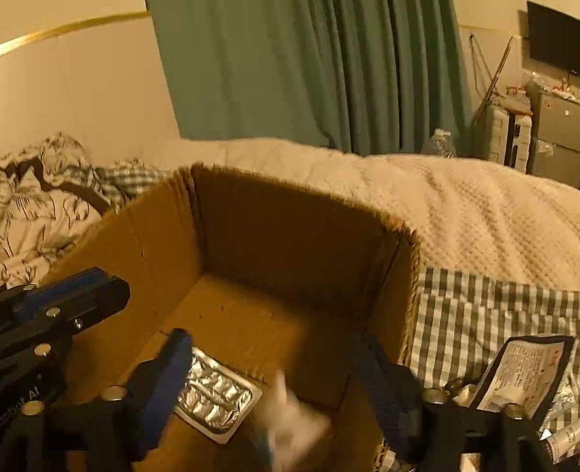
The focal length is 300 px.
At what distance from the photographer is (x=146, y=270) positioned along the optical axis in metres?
0.26

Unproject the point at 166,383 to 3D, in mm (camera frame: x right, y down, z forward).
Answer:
(-38, 45, 79)

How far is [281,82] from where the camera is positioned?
4.690 ft

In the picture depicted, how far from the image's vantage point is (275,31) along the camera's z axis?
1298 millimetres

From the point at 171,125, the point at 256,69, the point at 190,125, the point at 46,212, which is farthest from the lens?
the point at 256,69

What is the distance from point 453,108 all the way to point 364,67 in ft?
2.35

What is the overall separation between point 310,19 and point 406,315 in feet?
6.53

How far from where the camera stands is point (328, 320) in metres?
0.31

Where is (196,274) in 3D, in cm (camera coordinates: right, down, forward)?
(-11.0, 4.4, 34.0)

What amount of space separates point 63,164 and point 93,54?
1.361 ft

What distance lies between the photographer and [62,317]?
3.63 inches

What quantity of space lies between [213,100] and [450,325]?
107.8 centimetres

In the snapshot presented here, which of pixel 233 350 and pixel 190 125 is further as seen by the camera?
pixel 190 125

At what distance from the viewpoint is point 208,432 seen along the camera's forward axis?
0.21 meters

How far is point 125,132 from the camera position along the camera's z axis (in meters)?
0.71

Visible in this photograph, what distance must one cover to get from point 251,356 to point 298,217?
143 mm

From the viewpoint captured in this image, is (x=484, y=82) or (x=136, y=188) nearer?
(x=136, y=188)

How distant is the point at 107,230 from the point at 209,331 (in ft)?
0.50

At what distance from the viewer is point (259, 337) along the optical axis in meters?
0.30

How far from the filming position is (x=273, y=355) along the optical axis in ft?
0.92

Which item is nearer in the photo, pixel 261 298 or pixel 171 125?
pixel 261 298

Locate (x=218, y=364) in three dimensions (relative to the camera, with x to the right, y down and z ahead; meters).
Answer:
(-0.069, 0.124, 0.266)

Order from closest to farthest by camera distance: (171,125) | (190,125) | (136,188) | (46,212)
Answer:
1. (46,212)
2. (136,188)
3. (171,125)
4. (190,125)
